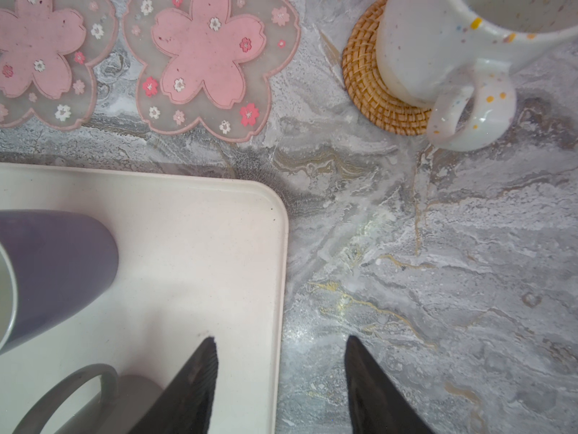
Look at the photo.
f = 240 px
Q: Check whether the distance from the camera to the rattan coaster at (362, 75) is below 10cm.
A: no
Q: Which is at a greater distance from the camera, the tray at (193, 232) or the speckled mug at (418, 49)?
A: the tray
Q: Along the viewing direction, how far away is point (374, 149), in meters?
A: roughly 0.206m
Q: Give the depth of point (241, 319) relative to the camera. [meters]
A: roughly 0.216m
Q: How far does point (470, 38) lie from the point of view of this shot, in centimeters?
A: roughly 10.9cm
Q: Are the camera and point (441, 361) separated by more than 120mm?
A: yes
